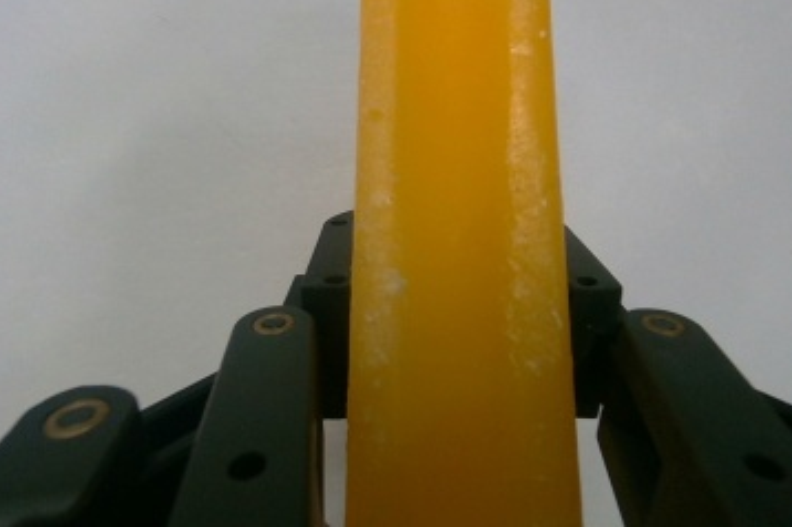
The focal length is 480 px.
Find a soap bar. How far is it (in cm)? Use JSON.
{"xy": [463, 461], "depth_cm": 6.7}
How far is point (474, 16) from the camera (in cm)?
8.3
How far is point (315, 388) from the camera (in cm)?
6.5
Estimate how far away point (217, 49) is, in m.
0.16
